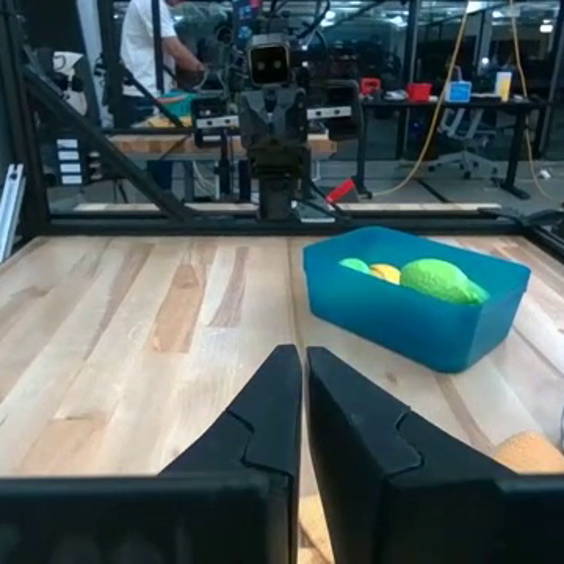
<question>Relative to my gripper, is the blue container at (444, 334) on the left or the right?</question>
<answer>Right.</answer>
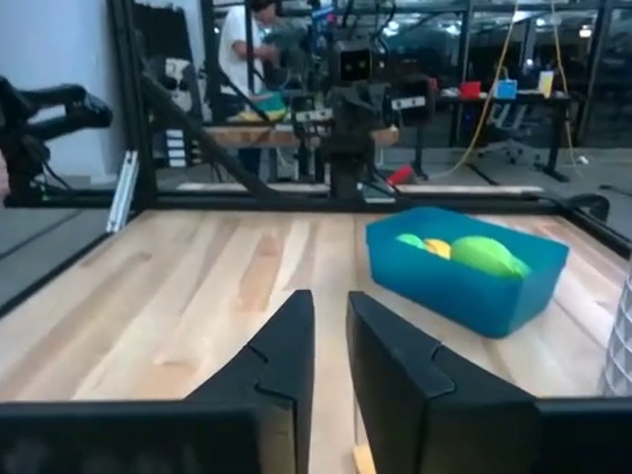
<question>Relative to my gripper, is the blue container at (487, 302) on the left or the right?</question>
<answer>Right.</answer>
